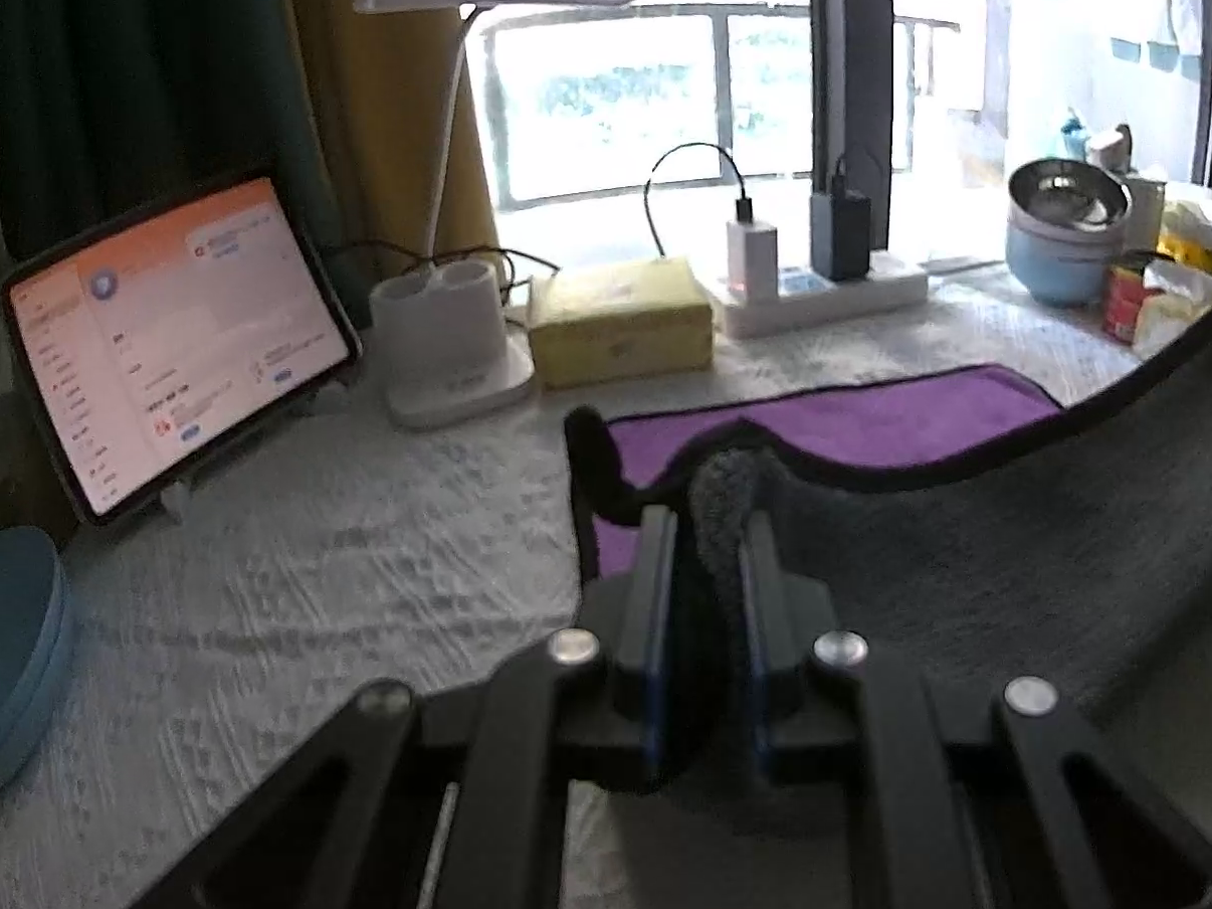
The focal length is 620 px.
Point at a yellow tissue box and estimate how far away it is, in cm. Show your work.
Pixel: (620, 327)
Edges: (529, 334), (711, 309)
Apparent span = √((711 − 529)² + (334 − 309)²) = 184 px
True span ≈ 11.9 cm
Depth = focal length × true span ÷ apparent span = 620 × 11.9 ÷ 184 = 40.1 cm
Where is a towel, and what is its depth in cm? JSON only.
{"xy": [1027, 533], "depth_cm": 14.2}
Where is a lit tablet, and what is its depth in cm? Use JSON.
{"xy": [178, 332], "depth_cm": 29.8}
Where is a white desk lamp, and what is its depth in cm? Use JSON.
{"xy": [454, 352], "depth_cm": 39.9}
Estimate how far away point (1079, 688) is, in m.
0.112
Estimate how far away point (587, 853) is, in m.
0.148
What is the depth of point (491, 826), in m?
0.046
